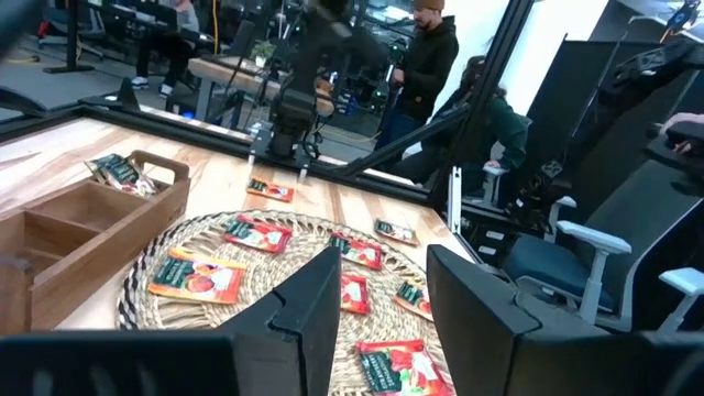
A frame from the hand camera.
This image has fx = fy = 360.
How far must you still advance to be level with the wooden tray at column 77, row 232, in cm? Leave out the unit.
Answer:
17.5
Does the end effector need a leftward or rightward shift to align with the wooden tray at column 77, row 232?
Answer:
left
